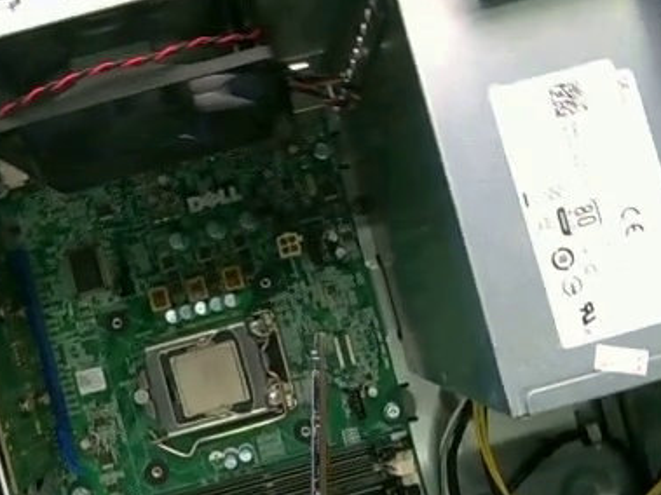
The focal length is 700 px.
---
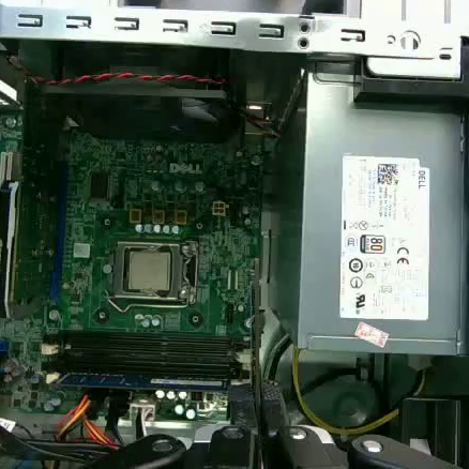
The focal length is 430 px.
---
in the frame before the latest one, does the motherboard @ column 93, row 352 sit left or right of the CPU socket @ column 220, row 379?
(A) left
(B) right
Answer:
(A) left
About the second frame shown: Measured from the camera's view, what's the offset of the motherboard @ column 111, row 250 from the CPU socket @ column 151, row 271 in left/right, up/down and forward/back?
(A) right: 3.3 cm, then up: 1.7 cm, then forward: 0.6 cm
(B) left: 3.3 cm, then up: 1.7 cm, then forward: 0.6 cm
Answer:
(B) left: 3.3 cm, then up: 1.7 cm, then forward: 0.6 cm
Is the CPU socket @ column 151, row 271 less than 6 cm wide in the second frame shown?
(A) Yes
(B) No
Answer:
(A) Yes
